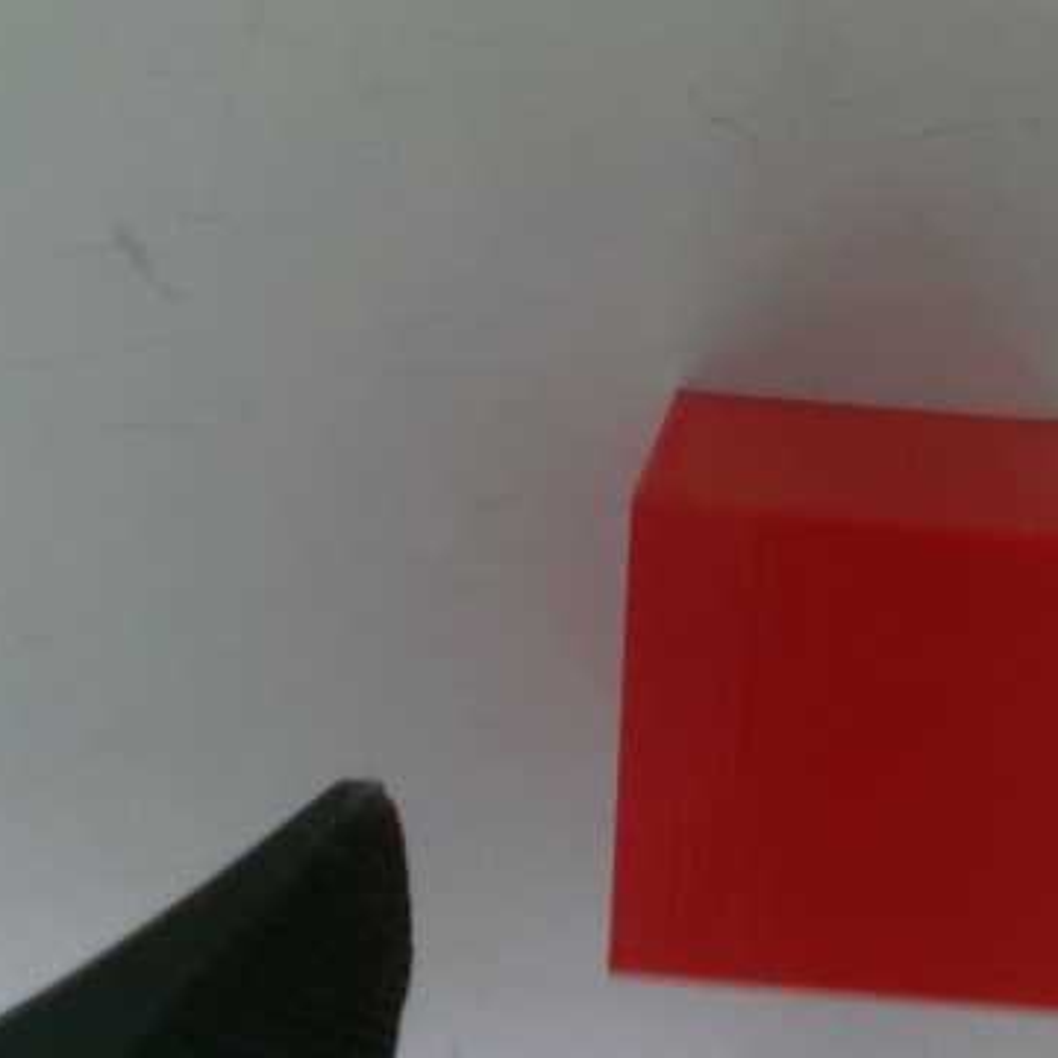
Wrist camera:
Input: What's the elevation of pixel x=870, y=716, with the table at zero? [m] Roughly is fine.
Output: About 0.05 m.
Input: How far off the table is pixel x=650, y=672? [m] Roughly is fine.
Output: About 0.05 m.
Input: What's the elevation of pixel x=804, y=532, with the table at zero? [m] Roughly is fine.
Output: About 0.05 m.
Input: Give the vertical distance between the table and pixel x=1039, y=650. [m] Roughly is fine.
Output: About 0.05 m.
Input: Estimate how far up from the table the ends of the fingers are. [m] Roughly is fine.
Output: About 0.06 m.
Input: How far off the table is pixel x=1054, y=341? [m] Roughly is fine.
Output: About 0.00 m.
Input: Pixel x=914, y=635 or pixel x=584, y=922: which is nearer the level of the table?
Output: Pixel x=584, y=922.
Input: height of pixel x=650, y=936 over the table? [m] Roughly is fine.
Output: About 0.05 m.
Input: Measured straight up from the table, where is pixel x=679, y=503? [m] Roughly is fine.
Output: About 0.05 m.
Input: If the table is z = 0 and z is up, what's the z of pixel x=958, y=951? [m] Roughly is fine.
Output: About 0.05 m.
